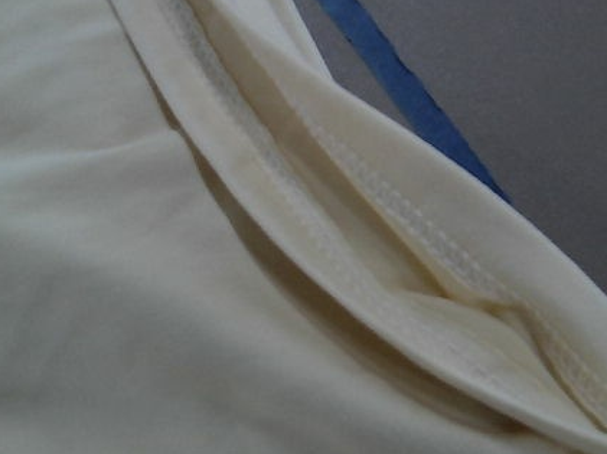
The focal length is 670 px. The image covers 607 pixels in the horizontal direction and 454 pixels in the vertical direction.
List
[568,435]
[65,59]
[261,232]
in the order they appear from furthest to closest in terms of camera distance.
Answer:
[65,59] > [261,232] > [568,435]

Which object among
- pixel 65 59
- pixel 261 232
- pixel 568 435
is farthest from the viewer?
pixel 65 59

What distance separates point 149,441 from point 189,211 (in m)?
0.057

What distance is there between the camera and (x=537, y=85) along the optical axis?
0.179m

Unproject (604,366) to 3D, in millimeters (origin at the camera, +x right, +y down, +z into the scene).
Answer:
(70, 32, 150)

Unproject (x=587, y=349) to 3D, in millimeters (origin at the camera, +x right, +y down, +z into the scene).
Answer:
(66, 28, 151)

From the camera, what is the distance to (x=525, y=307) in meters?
0.156

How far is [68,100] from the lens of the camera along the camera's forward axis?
0.184 meters

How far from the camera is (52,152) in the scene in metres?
0.177

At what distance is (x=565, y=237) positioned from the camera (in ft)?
0.537

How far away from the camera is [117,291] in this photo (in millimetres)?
160

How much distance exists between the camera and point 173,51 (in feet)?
0.612

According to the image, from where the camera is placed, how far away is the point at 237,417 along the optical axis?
0.505 feet

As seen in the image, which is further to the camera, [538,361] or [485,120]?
[485,120]

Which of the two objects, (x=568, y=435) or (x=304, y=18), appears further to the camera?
(x=304, y=18)

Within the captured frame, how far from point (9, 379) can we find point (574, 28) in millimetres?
173

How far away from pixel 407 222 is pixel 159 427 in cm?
7.7

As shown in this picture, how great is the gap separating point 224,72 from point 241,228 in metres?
0.045

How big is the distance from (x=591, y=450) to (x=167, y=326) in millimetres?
101

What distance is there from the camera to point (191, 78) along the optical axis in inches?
7.20

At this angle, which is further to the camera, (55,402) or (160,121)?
(160,121)

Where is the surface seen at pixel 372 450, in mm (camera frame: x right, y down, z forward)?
(16, 51, 148)

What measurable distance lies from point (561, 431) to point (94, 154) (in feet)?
0.434
